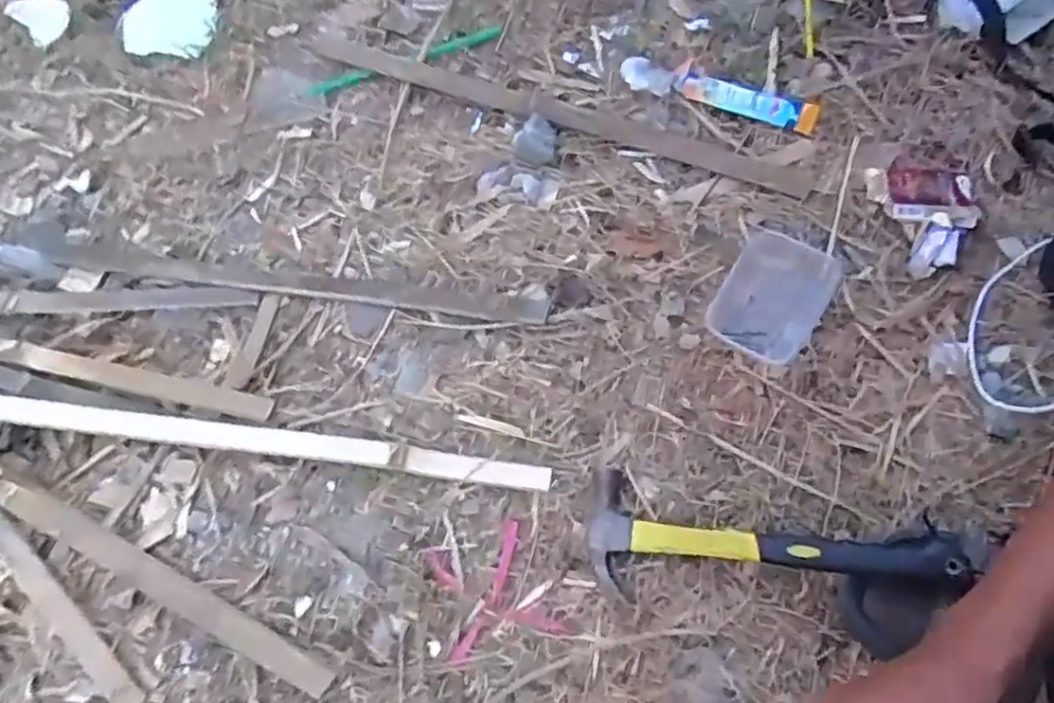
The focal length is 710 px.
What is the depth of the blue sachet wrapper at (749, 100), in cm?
72.7
